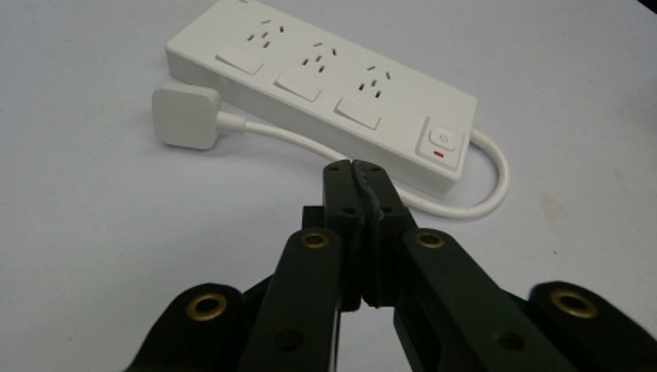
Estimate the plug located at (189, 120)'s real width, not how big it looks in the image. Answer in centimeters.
5 cm

